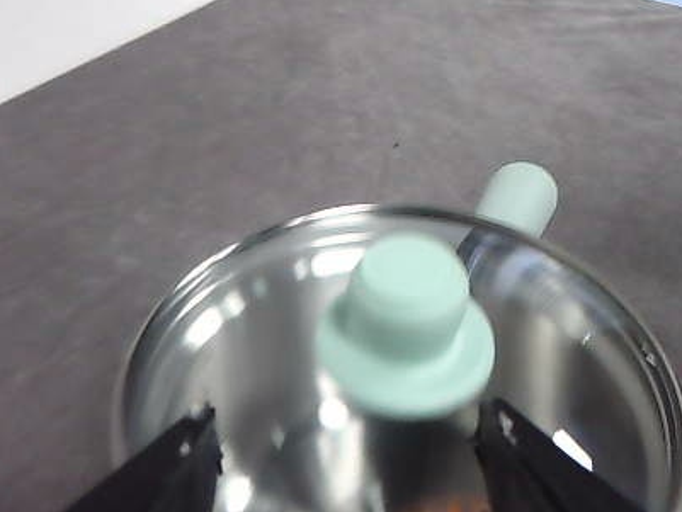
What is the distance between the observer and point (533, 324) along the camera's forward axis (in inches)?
9.73

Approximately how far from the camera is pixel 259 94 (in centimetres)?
63.1

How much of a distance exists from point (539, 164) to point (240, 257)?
1.183 ft

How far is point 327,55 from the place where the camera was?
68.4 centimetres

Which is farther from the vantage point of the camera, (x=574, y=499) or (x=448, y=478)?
(x=448, y=478)

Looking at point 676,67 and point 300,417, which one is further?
point 676,67

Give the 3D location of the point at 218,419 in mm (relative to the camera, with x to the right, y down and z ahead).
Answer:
(-39, 51, 245)

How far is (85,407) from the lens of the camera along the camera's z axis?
39.6cm

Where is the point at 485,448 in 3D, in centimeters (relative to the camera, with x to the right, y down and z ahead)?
(2.2, 3.0, 12.0)

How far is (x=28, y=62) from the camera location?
62.8cm

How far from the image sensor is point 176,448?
0.345 feet

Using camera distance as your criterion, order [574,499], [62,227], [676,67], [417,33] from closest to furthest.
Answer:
[574,499] → [62,227] → [676,67] → [417,33]

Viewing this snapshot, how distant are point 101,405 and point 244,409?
17.6 centimetres

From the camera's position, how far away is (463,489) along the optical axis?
22.3cm

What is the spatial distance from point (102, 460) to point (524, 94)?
0.436 metres

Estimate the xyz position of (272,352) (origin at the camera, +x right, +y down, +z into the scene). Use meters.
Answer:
(-0.022, 0.032, 0.255)

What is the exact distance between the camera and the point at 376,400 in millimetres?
198

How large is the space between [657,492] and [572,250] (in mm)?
295

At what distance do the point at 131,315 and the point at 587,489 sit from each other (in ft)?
1.260

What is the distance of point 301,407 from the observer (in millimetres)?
252

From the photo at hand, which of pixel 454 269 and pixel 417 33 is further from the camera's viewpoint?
pixel 417 33

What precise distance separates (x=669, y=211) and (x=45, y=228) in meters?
0.411

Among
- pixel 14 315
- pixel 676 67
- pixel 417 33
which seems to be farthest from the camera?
pixel 417 33
